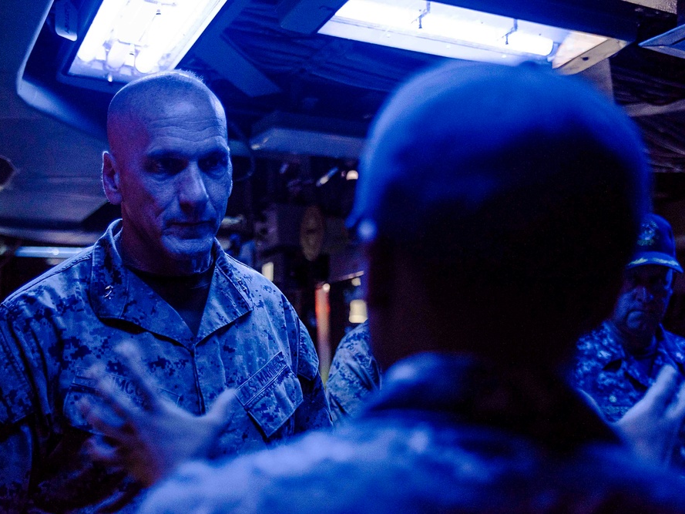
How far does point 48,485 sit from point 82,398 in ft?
0.68

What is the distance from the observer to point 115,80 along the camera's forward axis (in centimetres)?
305

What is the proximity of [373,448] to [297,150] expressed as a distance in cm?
348

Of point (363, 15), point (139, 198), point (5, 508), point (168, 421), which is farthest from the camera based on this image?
point (363, 15)

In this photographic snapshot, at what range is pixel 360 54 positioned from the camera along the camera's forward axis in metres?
3.21

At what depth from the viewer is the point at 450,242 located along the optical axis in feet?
2.03

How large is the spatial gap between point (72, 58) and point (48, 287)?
1.64 meters

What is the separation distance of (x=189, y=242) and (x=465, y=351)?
122 centimetres

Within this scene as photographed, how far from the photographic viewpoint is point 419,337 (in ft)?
2.12

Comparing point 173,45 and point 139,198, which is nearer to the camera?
point 139,198

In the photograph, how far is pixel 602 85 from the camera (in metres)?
3.06

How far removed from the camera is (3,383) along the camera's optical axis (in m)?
1.45

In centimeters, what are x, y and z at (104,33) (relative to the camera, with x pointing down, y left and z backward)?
(-95, 102, -266)

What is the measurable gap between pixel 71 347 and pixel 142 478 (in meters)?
0.57

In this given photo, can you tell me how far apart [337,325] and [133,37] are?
572 cm

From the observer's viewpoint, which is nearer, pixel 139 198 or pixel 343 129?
pixel 139 198

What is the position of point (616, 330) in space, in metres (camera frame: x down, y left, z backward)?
(0.33, -1.22, -2.78)

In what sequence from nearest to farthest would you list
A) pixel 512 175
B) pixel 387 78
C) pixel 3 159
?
1. pixel 512 175
2. pixel 387 78
3. pixel 3 159

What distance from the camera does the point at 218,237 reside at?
25.6ft

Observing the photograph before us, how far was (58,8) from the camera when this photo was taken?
258 cm

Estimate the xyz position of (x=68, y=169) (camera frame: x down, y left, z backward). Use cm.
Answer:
(-68, 212, -483)

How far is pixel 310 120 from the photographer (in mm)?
3801

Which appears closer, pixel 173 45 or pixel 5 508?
pixel 5 508
